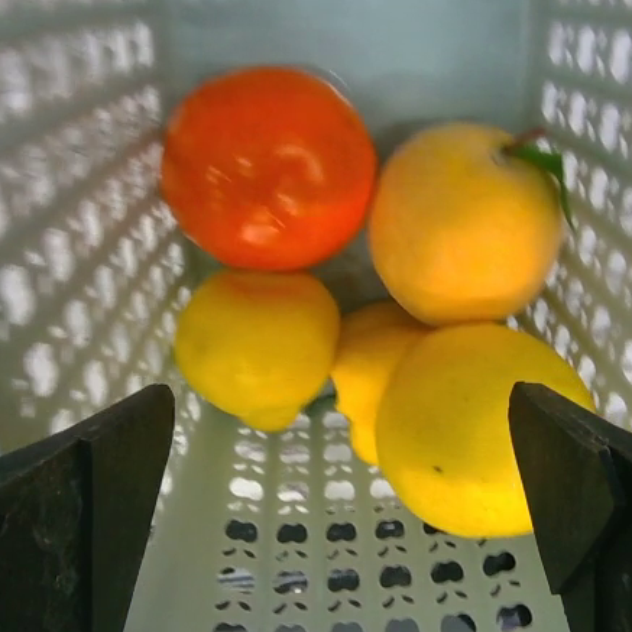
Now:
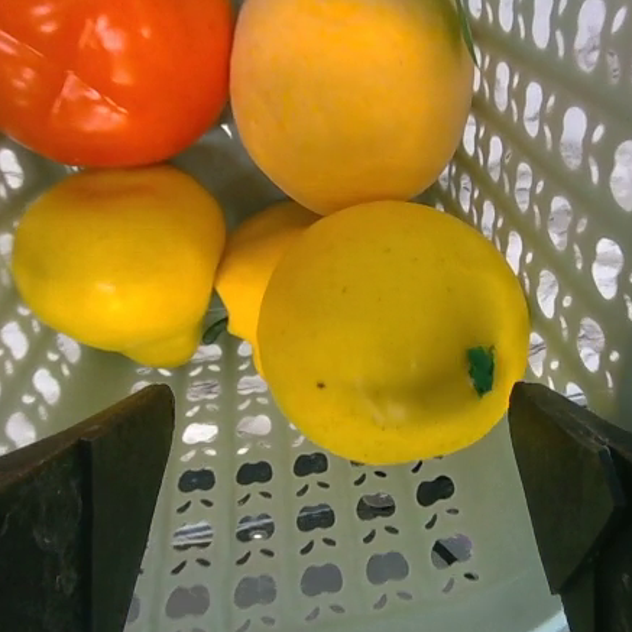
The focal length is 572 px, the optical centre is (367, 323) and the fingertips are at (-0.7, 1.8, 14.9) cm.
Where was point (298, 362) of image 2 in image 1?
[419, 450]
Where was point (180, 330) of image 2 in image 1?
[295, 404]
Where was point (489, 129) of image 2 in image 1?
[570, 272]
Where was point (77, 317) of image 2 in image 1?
[220, 386]
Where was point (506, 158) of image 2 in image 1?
[586, 300]
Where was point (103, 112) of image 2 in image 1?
[269, 229]
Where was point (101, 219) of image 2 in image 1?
[256, 310]
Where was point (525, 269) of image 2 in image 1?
[595, 388]
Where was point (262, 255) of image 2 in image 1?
[374, 352]
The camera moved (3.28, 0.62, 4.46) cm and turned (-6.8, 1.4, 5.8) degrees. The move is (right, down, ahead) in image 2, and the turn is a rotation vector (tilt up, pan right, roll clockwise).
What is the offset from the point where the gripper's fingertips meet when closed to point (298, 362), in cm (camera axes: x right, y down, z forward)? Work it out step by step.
Same point in image 1: (419, 450)
Lens distortion: small
Without the rotation = (419, 450) rotated by (6.8, -1.4, -5.8) degrees = (413, 375)
Parallax in x = 413 - 298 = 115 px
Pixels from centre = 413 - 367 = 46 px
Depth = (focal length × move right - pixels from centre × move ahead) / parallax = (572 × 3.28 - 46 × 4.46) / 115 = (1876.16 - 205.16) / 115 = 1671 / 115 = 14.5 cm
Right of the camera = (x - centre x) × depth / focal length = (298 - 367) × 14.5 / 572 = -1.7 cm
Down from the camera = (y - centre y) × depth / focal length = (362 - 323) × 14.5 / 572 = 1.0 cm
From the fingertips = (right, down, depth) - fingertips = (-1.7, 1.0, 14.5) - (-0.7, 1.8, 14.9) = (-1.0, -0.8, -0.4) cm
If I closed now, would that point be between the fingertips? yes
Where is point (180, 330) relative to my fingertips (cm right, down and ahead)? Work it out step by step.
Same point in image 1: (295, 404)
Lens distortion: small
Without the rotation = (295, 404) rotated by (6.8, -1.4, -5.8) degrees = (287, 343)
Parallax in x = 287 - 180 = 107 px
Pixels from centre = 287 - 367 = -80 px
Depth = (focal length × move right - pixels from centre × move ahead) / parallax = (572 × 3.28 - (-80) × 4.46) / 107 = (1876.16 - (-356.8)) / 107 = 2232.96 / 107 = 20.9 cm
Right of the camera = (x - centre x) × depth / focal length = (180 - 367) × 20.9 / 572 = -6.8 cm
Down from the camera = (y - centre y) × depth / focal length = (330 - 323) × 20.9 / 572 = 0.3 cm
From the fingertips = (right, down, depth) - fingertips = (-6.8, 0.3, 20.9) - (-0.7, 1.8, 14.9) = (-6.1, -1.5, 6.0) cm
If I closed now, would that point be between the fingertips? no
